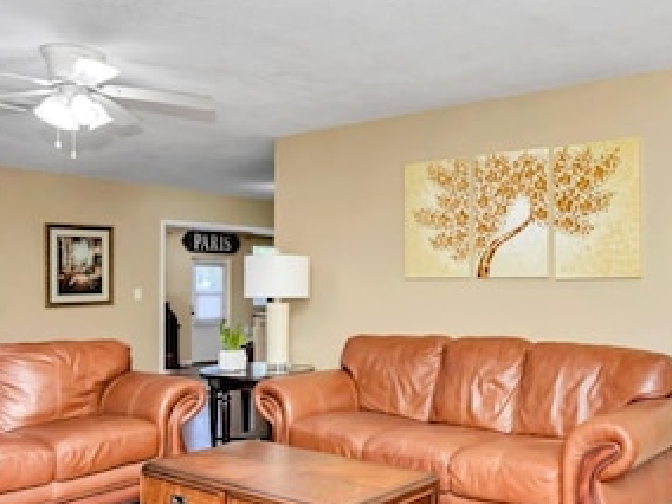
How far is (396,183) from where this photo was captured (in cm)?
493

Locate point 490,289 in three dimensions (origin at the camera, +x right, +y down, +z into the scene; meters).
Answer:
(0.96, 0.23, 4.36)

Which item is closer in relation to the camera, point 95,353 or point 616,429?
point 616,429

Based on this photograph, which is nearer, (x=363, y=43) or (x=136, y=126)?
(x=363, y=43)

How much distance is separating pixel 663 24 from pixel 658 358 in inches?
62.0

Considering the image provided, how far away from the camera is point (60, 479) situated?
3756 mm

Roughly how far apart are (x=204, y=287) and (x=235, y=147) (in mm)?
5925

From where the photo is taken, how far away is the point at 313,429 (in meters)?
3.89

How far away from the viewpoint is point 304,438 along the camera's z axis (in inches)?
154

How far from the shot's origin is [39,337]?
24.8 feet

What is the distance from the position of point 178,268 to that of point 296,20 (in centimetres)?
838

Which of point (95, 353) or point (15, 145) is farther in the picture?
point (15, 145)

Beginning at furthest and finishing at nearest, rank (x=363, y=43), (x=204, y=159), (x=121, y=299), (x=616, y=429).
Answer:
(x=121, y=299), (x=204, y=159), (x=363, y=43), (x=616, y=429)

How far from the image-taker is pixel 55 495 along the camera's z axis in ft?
12.2

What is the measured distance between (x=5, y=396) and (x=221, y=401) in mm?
1481

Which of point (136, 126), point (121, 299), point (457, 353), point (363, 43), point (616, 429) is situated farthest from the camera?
point (121, 299)

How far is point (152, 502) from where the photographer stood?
10.3 feet

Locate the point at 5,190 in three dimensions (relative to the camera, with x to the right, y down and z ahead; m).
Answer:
(-2.98, -0.56, 7.39)

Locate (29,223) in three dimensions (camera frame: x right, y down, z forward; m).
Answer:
(-2.83, -0.26, 7.52)

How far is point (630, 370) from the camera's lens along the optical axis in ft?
11.1

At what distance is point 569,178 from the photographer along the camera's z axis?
3988 millimetres

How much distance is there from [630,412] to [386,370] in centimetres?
172

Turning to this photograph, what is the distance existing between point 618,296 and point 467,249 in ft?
3.41
